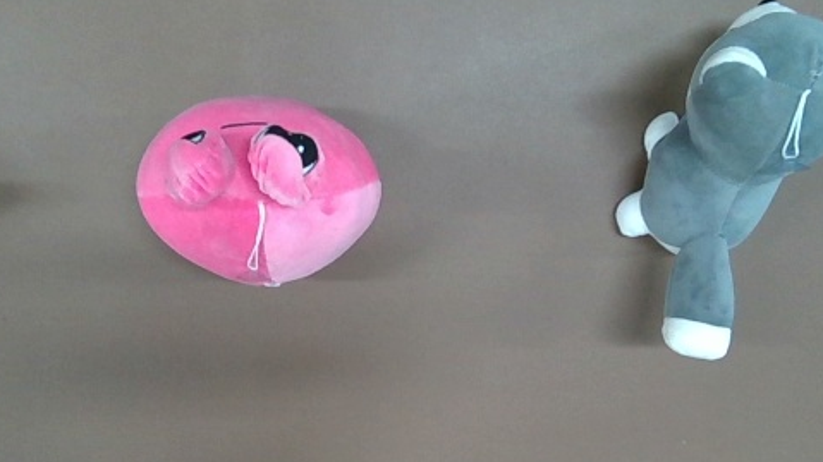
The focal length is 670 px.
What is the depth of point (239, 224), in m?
0.475
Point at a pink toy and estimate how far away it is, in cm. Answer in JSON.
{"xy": [258, 186], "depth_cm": 44.0}
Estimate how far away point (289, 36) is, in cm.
57.2
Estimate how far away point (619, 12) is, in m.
0.565
